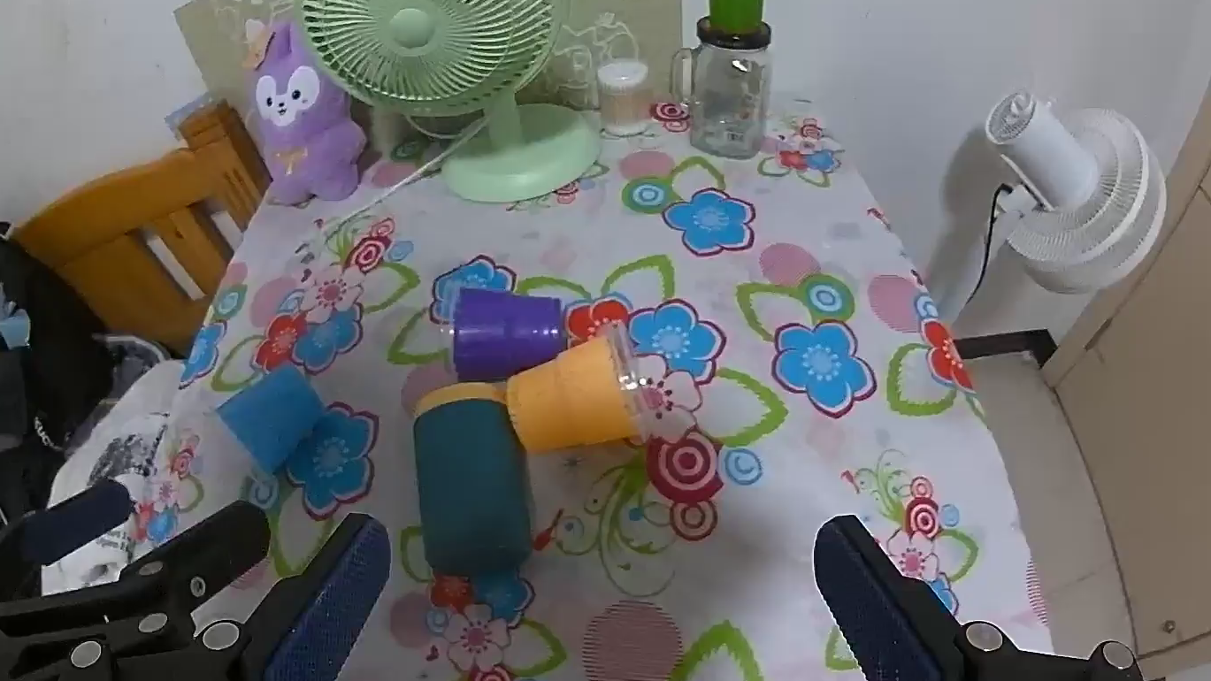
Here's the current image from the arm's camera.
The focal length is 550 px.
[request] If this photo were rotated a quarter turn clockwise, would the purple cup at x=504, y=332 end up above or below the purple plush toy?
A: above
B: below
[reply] B
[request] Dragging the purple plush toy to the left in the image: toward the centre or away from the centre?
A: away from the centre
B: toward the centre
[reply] A
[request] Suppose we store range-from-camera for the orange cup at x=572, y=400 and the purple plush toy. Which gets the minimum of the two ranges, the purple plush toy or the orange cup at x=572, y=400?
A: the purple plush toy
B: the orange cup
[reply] B
